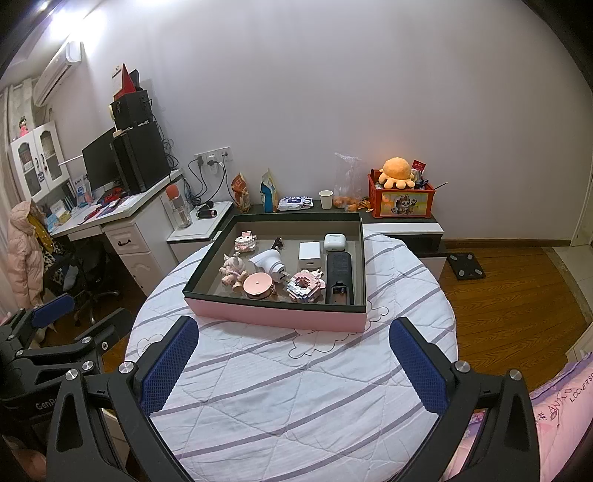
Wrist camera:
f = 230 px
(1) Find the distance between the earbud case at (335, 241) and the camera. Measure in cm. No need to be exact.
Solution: It's 44 centimeters away.
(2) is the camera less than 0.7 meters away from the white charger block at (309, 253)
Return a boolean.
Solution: True
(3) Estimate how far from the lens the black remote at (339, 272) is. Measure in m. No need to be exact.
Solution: The depth is 0.38 meters.
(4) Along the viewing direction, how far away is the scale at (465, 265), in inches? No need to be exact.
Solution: About 48 inches.
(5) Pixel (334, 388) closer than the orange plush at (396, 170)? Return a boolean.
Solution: True
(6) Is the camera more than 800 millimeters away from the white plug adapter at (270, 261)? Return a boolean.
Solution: False
